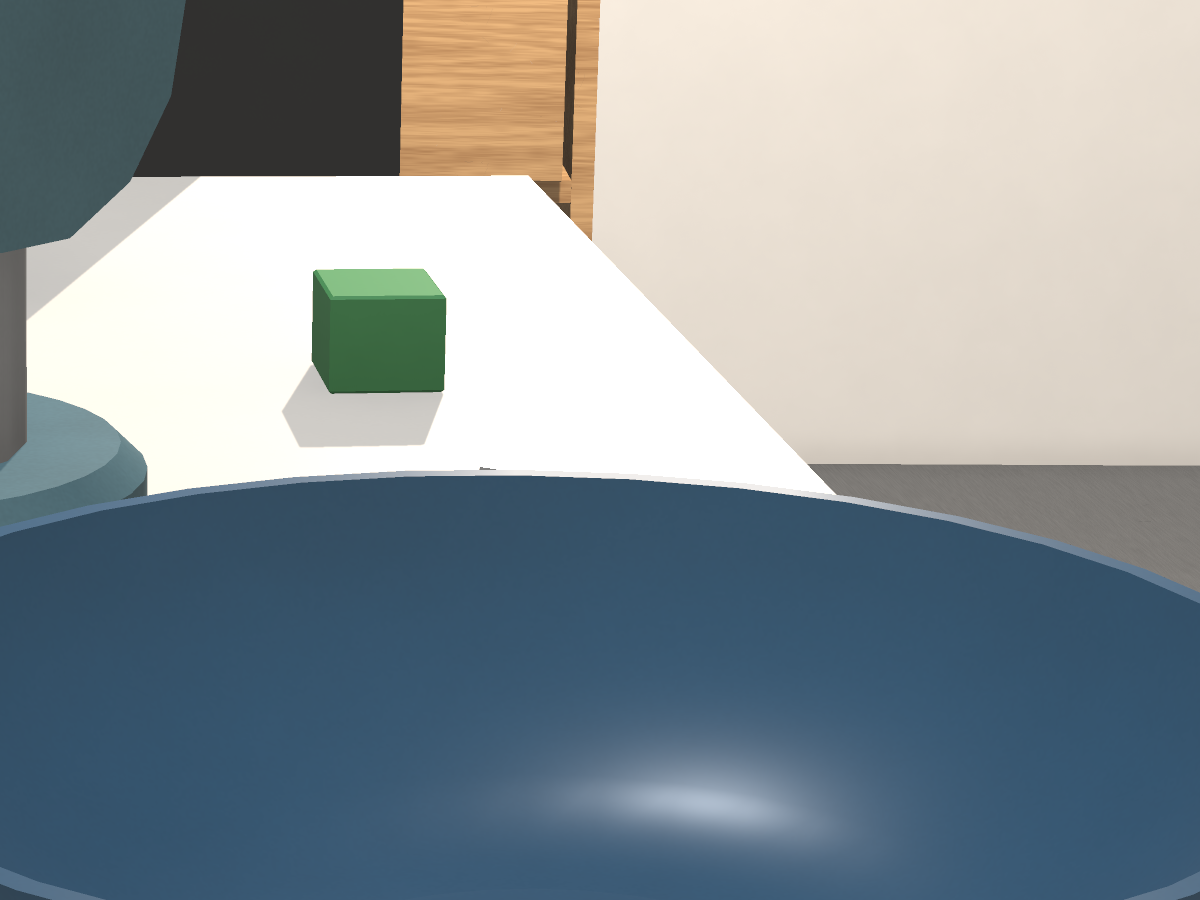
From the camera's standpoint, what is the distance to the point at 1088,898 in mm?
463

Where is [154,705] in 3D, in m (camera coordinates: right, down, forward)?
(-0.058, 0.033, 0.499)

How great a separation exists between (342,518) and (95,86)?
7.7 cm

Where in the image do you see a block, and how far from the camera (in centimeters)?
[378, 331], 75.3 centimeters

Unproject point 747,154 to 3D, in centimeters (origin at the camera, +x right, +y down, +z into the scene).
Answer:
(14.7, -29.5, 383.8)

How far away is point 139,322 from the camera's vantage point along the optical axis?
2.655 ft

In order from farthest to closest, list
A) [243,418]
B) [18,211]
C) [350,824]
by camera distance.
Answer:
[243,418] → [18,211] → [350,824]

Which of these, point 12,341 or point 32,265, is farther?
point 32,265

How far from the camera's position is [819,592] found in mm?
519

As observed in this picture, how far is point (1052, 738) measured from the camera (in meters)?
0.49

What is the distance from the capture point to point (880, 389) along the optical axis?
3916 mm

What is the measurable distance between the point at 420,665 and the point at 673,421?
9.08 inches

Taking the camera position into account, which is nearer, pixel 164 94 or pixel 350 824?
pixel 350 824

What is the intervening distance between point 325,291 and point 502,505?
0.24 meters

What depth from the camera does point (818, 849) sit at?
1.626 ft

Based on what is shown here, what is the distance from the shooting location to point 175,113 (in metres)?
1.26

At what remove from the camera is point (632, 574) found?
0.53 m

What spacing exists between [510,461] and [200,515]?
0.20 m
